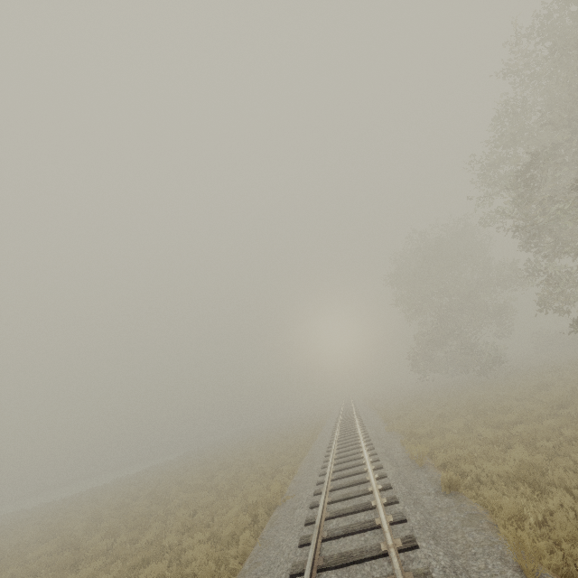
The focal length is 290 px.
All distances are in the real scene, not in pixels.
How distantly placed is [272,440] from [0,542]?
20.3 m

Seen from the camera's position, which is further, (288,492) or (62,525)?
(62,525)

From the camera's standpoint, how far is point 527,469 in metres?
7.48

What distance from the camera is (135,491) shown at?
21.7 metres

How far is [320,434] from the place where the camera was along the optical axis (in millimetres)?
24562

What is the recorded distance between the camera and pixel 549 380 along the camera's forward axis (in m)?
18.5

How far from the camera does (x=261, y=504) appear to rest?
10.6 metres

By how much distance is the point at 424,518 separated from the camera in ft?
20.9

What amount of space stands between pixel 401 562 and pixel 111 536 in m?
13.3

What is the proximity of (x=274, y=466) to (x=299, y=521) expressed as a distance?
34.0 feet

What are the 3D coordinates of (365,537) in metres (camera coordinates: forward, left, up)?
(6.16, -1.63, -5.30)

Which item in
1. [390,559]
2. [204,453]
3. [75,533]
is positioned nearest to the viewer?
[390,559]

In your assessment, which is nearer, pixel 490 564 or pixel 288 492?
pixel 490 564

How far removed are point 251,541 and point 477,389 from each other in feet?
80.9

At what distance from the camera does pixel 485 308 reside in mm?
27906

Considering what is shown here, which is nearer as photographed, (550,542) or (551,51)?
(550,542)

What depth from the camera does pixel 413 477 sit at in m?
9.16

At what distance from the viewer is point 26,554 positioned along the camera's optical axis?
13961mm

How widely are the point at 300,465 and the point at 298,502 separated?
6.70 meters

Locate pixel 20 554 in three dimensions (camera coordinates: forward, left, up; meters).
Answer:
(14.18, 13.18, -13.01)

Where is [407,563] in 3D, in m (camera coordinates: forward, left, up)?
(4.98, -2.05, -4.72)

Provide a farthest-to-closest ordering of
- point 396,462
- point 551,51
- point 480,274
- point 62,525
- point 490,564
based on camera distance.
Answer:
point 480,274 > point 62,525 > point 551,51 > point 396,462 > point 490,564
